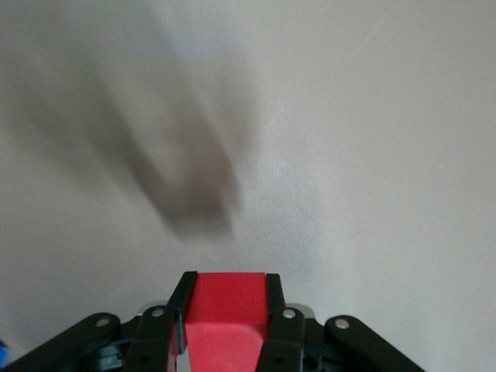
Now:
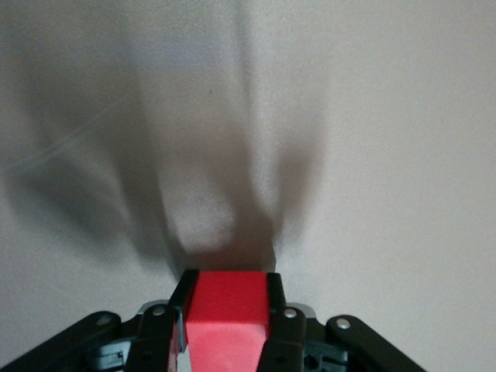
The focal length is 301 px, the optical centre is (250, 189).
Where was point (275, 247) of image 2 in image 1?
hidden
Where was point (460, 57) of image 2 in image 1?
[340, 189]
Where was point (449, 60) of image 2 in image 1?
[333, 192]
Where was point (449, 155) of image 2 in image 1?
[360, 235]
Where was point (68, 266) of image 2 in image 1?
hidden
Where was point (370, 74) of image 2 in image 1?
[288, 213]
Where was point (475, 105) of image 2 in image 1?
[363, 208]
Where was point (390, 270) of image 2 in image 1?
[351, 306]
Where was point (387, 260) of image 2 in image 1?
[346, 300]
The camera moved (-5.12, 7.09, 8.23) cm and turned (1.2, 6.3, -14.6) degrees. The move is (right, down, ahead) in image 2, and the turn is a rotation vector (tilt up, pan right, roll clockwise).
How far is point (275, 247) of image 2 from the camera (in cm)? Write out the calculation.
Same point in image 1: hidden, so can't triangulate
Depth ≈ 15.8 cm
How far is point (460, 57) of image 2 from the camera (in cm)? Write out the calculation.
Same point in image 1: (340, 189)
Lens distortion: small
With the camera's turn undone = (340, 189) rotated by (-1.2, -6.3, 14.6) degrees = (302, 213)
Disparity in x = 302 - 460 = -158 px
Pixels from centre = 302 - 250 = 52 px
Depth = (focal length · move right - pixels from centre · move ahead) / disparity = (301 · (-5.12) - 52 · 8.23) / (-158) = (-1541.12 - 427.96) / (-158) = -1969.08 / (-158) = 12.5 cm
